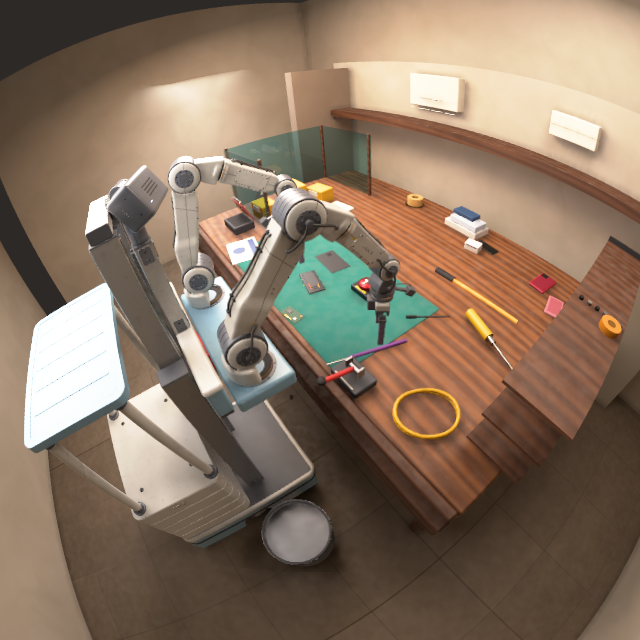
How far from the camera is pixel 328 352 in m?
1.095

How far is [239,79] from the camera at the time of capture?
2381 mm

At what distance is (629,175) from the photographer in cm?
89.0

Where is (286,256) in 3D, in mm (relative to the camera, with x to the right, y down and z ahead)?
(-66, -126, 627)

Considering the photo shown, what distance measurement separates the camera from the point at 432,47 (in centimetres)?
154.1

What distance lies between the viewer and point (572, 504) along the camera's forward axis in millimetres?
1136

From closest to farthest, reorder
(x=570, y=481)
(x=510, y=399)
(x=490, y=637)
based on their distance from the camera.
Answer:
(x=510, y=399)
(x=490, y=637)
(x=570, y=481)

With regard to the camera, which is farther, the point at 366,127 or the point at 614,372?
the point at 366,127

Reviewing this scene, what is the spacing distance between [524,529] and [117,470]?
2.270 m

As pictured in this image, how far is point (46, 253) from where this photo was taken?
219.9 centimetres

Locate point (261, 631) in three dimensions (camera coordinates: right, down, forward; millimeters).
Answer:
(-259, 1380, 928)

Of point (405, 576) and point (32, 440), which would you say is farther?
point (405, 576)

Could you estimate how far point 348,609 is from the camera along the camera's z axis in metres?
0.997

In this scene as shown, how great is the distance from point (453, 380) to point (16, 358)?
9.380 ft

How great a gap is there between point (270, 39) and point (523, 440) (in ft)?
11.643

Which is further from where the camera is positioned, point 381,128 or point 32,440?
point 381,128

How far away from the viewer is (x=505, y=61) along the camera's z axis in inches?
48.27

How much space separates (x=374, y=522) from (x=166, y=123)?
332.1cm

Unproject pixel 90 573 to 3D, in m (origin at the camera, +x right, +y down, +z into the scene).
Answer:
(-1.256, 1.388, 1.037)

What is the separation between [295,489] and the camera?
51.36 inches

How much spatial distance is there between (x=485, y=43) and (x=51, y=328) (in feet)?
8.307

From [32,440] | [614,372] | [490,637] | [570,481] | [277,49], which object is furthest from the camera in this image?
[277,49]

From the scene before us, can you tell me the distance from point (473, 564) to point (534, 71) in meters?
2.575
